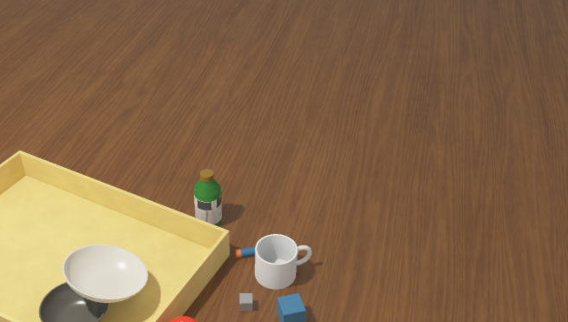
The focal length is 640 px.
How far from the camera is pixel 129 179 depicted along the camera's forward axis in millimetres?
1620

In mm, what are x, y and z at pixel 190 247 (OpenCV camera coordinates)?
(-212, 195, 1436)

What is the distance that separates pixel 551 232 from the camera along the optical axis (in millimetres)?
1526

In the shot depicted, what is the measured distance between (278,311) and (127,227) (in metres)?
0.431

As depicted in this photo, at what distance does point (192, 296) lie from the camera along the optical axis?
51.45 inches

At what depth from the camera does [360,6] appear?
8.199 ft

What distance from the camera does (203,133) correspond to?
179.2cm

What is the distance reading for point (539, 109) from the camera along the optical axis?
6.418ft

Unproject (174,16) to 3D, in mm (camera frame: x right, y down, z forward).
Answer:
(-408, -539, 2377)

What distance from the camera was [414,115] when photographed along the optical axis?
1905mm

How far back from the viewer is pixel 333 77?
2.060 meters

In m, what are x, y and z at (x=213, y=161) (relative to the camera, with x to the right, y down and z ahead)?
(-0.187, 0.001, 1.693)

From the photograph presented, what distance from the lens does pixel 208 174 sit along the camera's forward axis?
1.420 m
